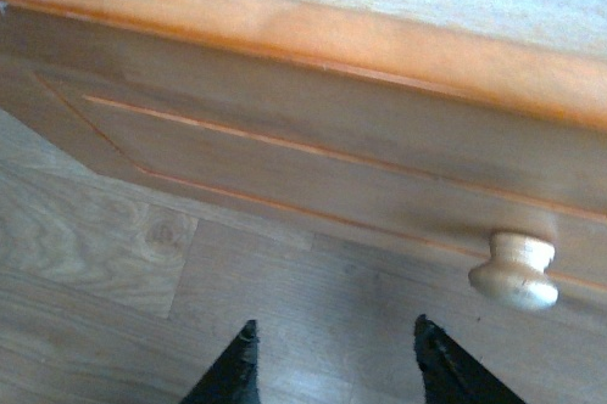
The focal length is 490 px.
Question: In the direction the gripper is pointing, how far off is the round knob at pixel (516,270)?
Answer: Approximately 0.040 m.

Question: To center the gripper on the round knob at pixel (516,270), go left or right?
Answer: Right.

